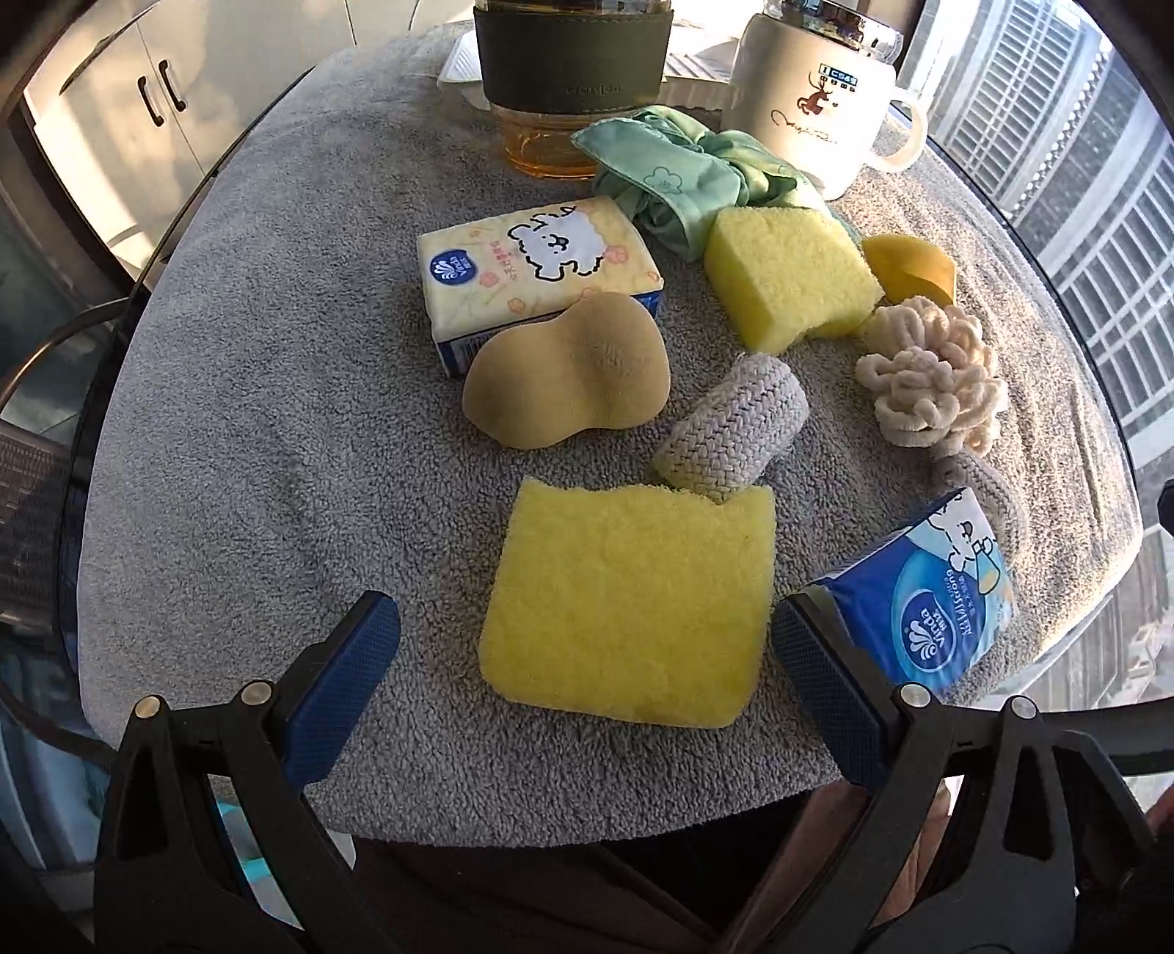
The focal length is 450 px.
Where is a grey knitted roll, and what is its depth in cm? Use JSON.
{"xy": [734, 426], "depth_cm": 12.0}
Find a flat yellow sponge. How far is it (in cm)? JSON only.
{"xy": [632, 610], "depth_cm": 9.7}
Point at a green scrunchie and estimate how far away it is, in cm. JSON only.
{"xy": [683, 180], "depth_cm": 14.1}
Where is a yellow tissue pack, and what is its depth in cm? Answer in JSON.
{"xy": [536, 268], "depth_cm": 13.3}
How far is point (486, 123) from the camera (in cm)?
21.8
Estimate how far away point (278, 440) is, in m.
0.14
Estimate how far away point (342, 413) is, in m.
0.14
